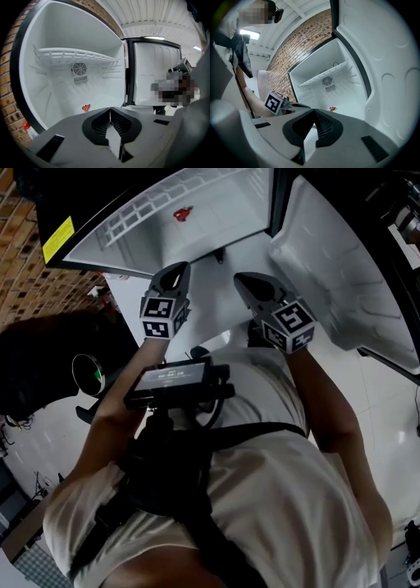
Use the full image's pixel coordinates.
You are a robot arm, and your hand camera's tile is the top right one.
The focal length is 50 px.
Input: How far off is the red scrap at (333, 108) from whoever took this picture (millimeters)? Answer in a sentence.
Output: It's about 362 mm away.
Input: Which has the larger distance to the camera, the surface at (313, 102) or the surface at (303, 62)? Answer in a sentence.
Output: The surface at (313, 102) is the farther one.
Input: Which one is more distant from the lens: the surface at (296, 55) or the surface at (326, 101)? Answer in a sentence.
Output: I'd go with the surface at (296, 55).
